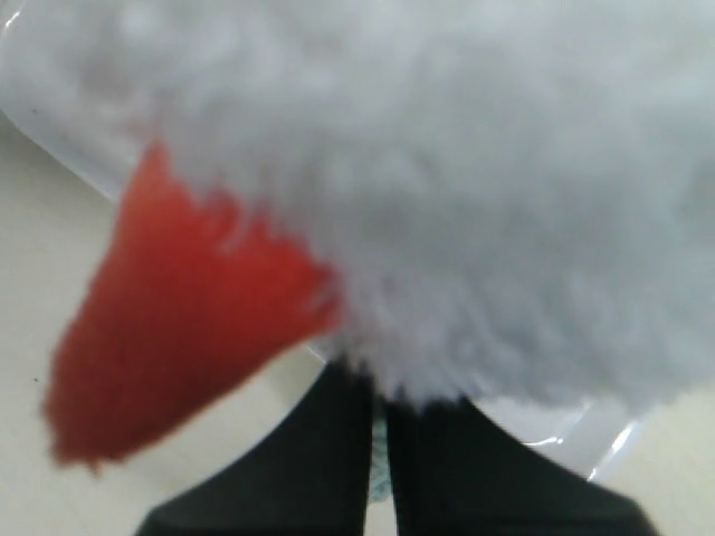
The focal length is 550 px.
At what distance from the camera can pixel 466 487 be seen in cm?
6.0

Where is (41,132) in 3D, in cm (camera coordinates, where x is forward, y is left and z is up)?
(19.2, 10.8, 3.9)

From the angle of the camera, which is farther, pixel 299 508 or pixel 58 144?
pixel 58 144

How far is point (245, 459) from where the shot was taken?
0.069 m

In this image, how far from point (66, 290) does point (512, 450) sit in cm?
17.3

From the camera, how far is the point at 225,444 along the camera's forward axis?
19.9 centimetres

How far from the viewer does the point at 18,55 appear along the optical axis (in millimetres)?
191

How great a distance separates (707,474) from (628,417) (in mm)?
39

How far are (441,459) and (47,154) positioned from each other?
181 millimetres

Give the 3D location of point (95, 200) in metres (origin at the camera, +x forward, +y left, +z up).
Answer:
(0.195, 0.092, 0.016)

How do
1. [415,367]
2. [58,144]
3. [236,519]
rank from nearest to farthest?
[236,519]
[415,367]
[58,144]

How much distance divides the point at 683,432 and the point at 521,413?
64mm

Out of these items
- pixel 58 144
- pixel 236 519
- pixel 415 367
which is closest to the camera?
pixel 236 519

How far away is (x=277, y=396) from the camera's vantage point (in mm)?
200

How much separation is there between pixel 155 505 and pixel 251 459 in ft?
0.512

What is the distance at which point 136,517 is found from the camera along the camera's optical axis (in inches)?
7.72

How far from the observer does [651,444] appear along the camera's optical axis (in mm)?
210

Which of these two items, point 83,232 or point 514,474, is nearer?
point 514,474

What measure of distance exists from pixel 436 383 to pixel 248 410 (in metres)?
0.140

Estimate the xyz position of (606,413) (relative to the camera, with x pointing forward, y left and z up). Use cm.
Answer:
(20.9, -9.4, -6.3)

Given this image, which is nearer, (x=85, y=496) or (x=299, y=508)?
(x=299, y=508)

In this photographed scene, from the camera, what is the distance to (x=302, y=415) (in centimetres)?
8.2

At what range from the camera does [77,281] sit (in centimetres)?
19.4
